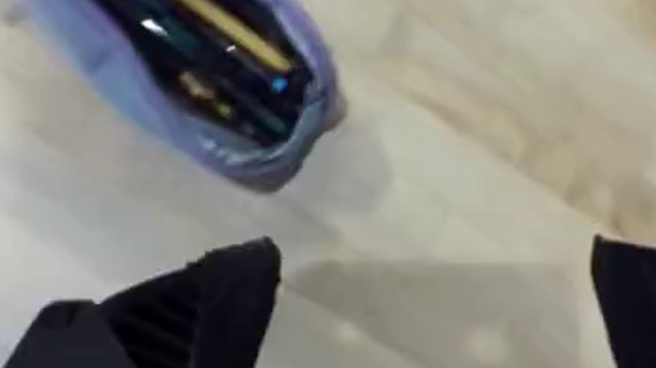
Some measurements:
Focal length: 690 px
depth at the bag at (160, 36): 0.381 m
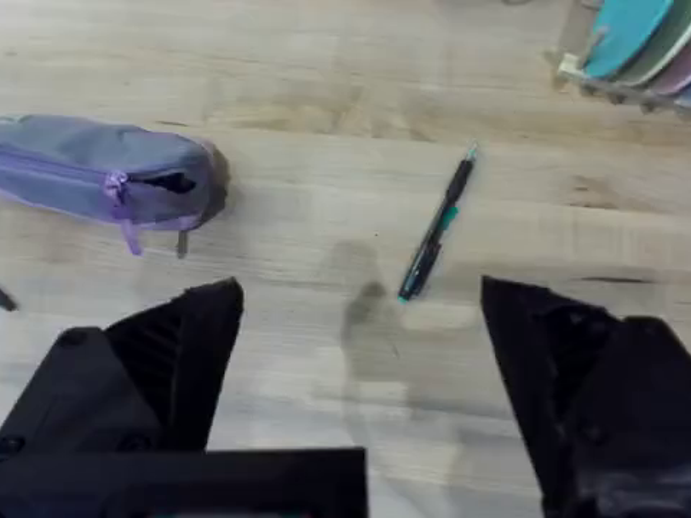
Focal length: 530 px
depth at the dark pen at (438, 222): 0.439 m
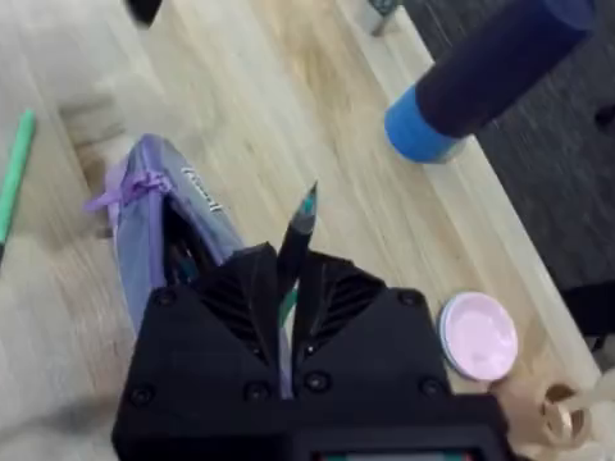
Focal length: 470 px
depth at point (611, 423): 0.496 m
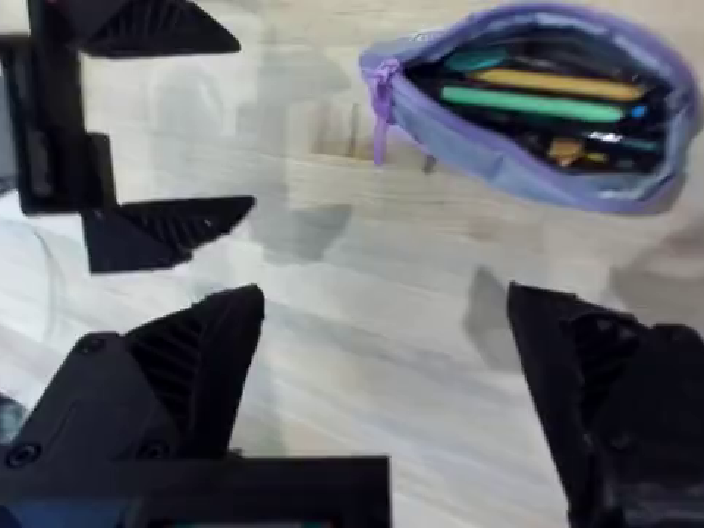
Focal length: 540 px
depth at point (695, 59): 0.318 m
